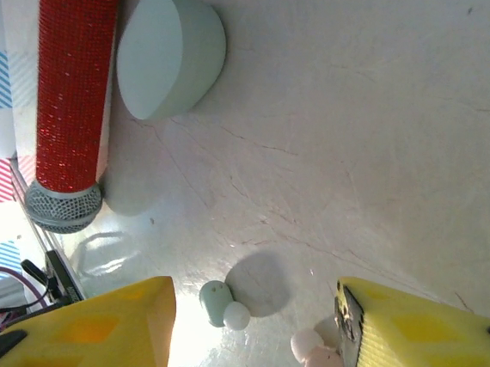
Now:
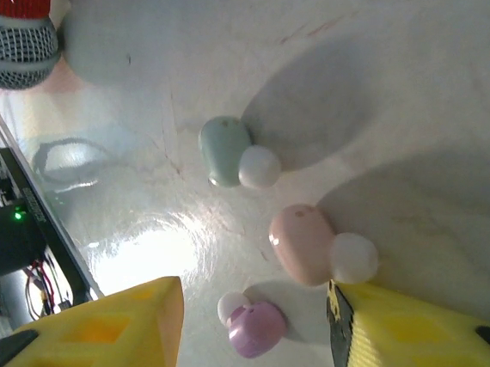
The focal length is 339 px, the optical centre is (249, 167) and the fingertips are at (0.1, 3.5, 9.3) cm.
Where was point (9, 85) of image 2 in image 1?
[69, 232]
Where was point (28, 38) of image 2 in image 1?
[82, 201]
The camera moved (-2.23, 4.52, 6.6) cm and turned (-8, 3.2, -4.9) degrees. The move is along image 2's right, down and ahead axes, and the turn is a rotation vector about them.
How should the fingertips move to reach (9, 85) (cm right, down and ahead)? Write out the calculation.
In image 1: (69, 232)
Lens distortion: small
Without the rotation = (69, 232) rotated by (8, -3.2, 4.9) degrees = (44, 169)
Shift in y = 169 − 85 = 84 px
Pixels from centre = 169 − 167 = 2 px
Depth = (focal length × move down − pixels from centre × move ahead) / shift = (339 × 4.52 − 2 × 6.6) / 84 = (1532.28 − 13.2) / 84 = 1519.08 / 84 = 18.1 cm
Right of the camera ≈ -13.0 cm
Down from the camera ≈ -4.4 cm
From the fingertips = (right, down, depth) − fingertips = (-13.0, -4.4, 18.1) − (0.1, 3.5, 9.3) = (-13.1, -7.9, 8.8) cm
Would the fingertips close on that exact spot? no
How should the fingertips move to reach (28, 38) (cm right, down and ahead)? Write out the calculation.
In image 1: (82, 201)
Lens distortion: small
Without the rotation = (82, 201) rotated by (8, -3.2, 4.9) degrees = (58, 138)
Shift in y = 138 − 38 = 100 px
Pixels from centre = 138 − 167 = -29 px
Depth = (focal length × move down − pixels from centre × move ahead) / shift = (339 × 4.52 − (-29) × 6.6) / 100 = (1532.28 − (-191.4)) / 100 = 1723.68 / 100 = 17.2 cm
Right of the camera ≈ -11.4 cm
Down from the camera ≈ -6.6 cm
From the fingertips = (right, down, depth) − fingertips = (-11.4, -6.6, 17.2) − (0.1, 3.5, 9.3) = (-11.5, -10.1, 7.9) cm
Would the fingertips close on that exact spot? no
